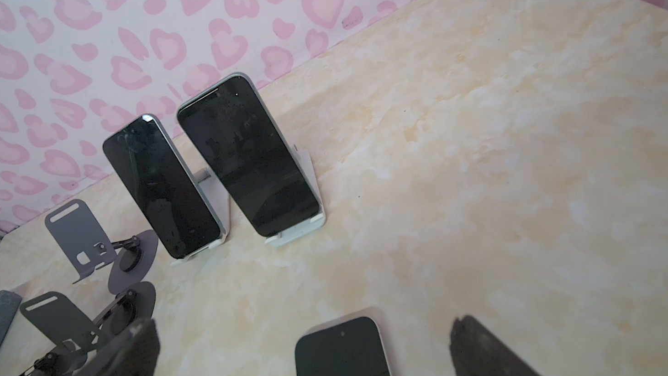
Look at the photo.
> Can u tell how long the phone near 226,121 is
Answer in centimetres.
14.4 centimetres
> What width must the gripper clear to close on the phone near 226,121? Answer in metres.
0.069 metres
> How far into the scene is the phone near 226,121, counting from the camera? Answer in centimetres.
26.1 centimetres
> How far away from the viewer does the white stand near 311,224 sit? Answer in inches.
12.0 inches
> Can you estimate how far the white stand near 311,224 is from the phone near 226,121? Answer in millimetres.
125 millimetres
